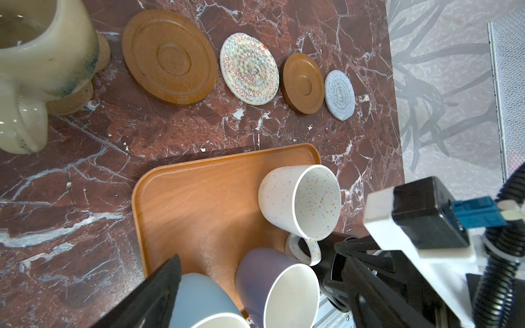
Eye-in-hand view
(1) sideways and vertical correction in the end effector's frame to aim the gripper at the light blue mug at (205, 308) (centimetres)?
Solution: The alignment correction needed for the light blue mug at (205, 308) in the end effector's frame is 4.7 cm left and 8.6 cm down.
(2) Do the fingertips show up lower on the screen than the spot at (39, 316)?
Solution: No.
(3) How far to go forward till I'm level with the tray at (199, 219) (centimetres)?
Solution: Ignoring sideways offset, the tray at (199, 219) is ahead of the fingertips along the gripper's pointing direction by 12.9 cm.
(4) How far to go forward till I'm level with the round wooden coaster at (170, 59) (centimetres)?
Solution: Ignoring sideways offset, the round wooden coaster at (170, 59) is ahead of the fingertips along the gripper's pointing direction by 20.3 cm.
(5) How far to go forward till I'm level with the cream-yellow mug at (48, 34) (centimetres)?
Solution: Ignoring sideways offset, the cream-yellow mug at (48, 34) is ahead of the fingertips along the gripper's pointing direction by 7.7 cm.
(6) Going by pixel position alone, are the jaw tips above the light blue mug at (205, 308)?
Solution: Yes.
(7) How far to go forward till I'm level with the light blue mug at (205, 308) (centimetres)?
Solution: Ignoring sideways offset, the light blue mug at (205, 308) is ahead of the fingertips along the gripper's pointing direction by 2.8 cm.
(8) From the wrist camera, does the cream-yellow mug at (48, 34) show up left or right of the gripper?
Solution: For alignment with the cream-yellow mug at (48, 34), the direction of travel is left.
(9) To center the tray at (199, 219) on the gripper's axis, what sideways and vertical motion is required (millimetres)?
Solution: The alignment correction needed for the tray at (199, 219) in the gripper's frame is 81 mm left and 86 mm down.
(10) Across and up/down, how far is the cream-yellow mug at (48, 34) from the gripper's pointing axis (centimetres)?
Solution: The sideways and vertical offset from the gripper's axis to the cream-yellow mug at (48, 34) is 13.2 cm left and 10.3 cm up.
